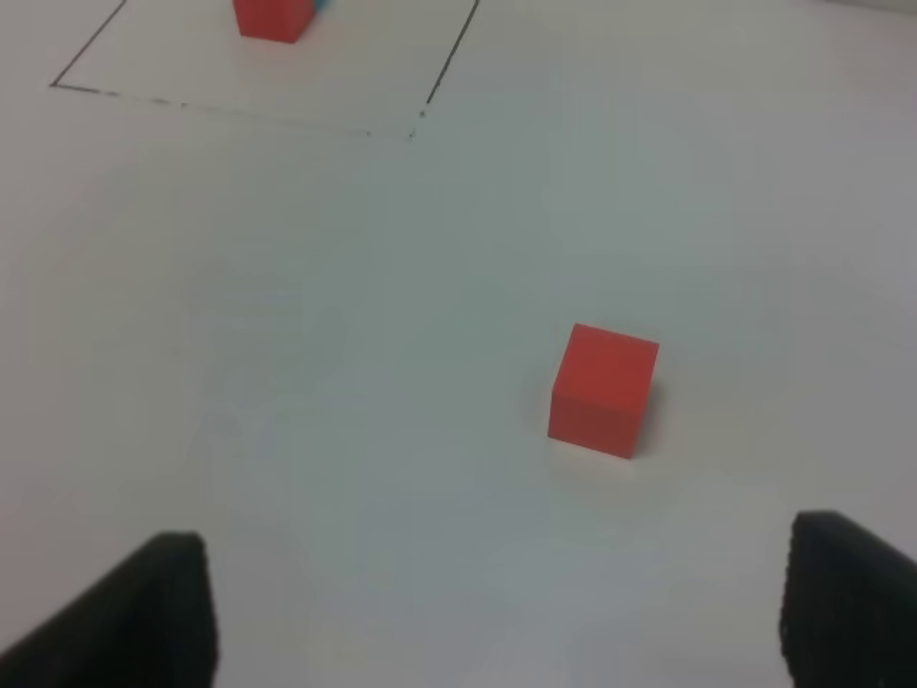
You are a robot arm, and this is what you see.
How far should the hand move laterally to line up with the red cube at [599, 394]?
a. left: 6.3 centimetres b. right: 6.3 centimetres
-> b. right: 6.3 centimetres
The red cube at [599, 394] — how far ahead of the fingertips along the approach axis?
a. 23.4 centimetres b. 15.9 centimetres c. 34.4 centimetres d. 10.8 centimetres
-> a. 23.4 centimetres
